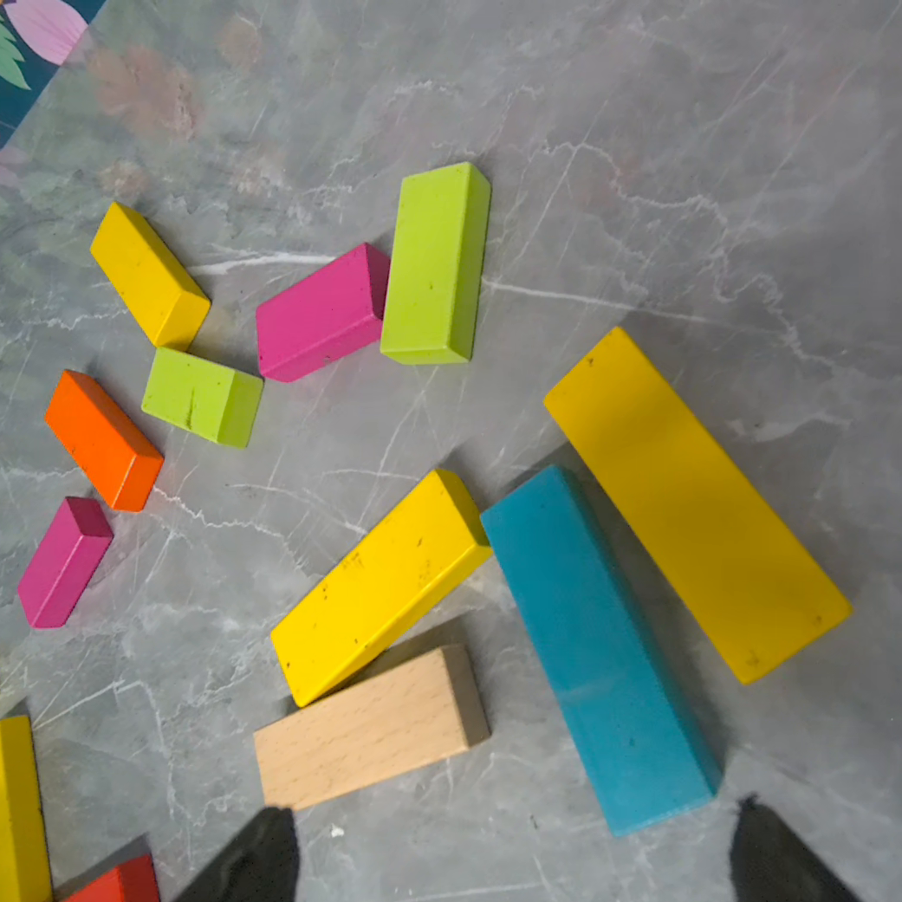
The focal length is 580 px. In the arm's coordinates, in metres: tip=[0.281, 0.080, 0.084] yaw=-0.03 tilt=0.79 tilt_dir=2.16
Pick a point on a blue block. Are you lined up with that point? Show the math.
Blue block: pixel (596, 649)
Where the gripper would land if lowered vertically: (615, 759)
Error right in the picture ≈ -0.005 m
Error up in the picture ≈ 0.026 m
Picture right, in the arm's axes = (cos(yaw), sin(yaw)) = (cos(-0.03), sin(-0.03)) = (1.000, -0.030)
Picture up, in the arm's axes = (-sin(yaw), cos(yaw)) = (0.030, 1.000)
Move = error right * picture right + error up * picture up = -0.005 * (1.000, -0.030) + 0.026 * (0.030, 1.000) = (-0.004, 0.026) m
New position = tip + move = (0.281, 0.080) + (-0.004, 0.026) = (0.277, 0.106) m
Distance to move = sqrt((-0.004)^2 + 0.026^2) = 0.026 m
Lined up (within 0.02 m)? 0.026 >= 0.02, so no
